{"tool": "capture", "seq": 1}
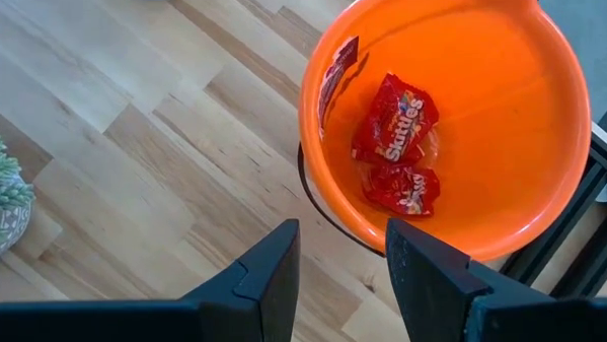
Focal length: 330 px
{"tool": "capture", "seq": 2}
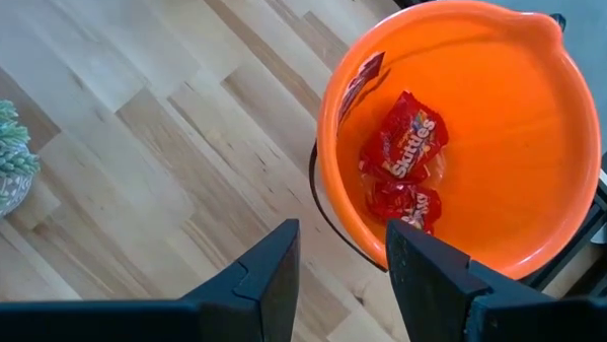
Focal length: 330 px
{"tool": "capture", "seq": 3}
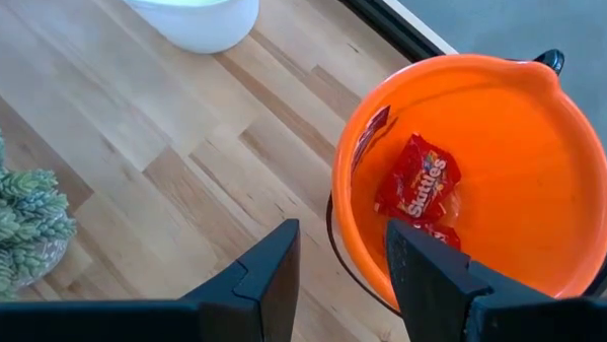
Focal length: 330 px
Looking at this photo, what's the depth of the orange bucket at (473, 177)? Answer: 29.5 cm
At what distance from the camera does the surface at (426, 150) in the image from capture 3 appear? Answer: 29.7 cm
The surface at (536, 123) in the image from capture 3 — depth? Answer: 21.2 cm
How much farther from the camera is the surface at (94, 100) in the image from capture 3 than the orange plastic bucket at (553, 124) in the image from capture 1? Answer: 14.7 cm
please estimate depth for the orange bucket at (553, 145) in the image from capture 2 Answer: 20.6 cm
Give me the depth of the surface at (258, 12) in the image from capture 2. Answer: 32.2 cm
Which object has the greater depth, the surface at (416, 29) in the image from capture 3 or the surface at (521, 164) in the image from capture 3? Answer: the surface at (416, 29) in the image from capture 3
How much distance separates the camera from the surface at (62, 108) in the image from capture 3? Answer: 34.3 cm
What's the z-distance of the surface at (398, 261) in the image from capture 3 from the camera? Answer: 9.2 cm
